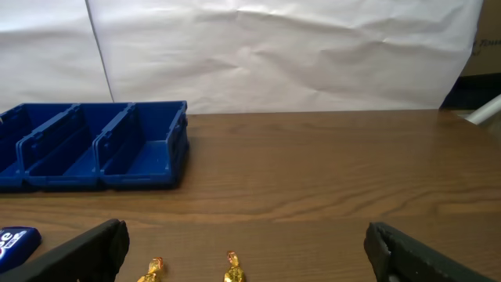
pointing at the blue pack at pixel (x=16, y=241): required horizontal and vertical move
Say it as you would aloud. Two hundred forty-eight millimetres left and one hundred forty-five millimetres down
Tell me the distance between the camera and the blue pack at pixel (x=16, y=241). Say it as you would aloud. Two hundred sixty-nine millimetres
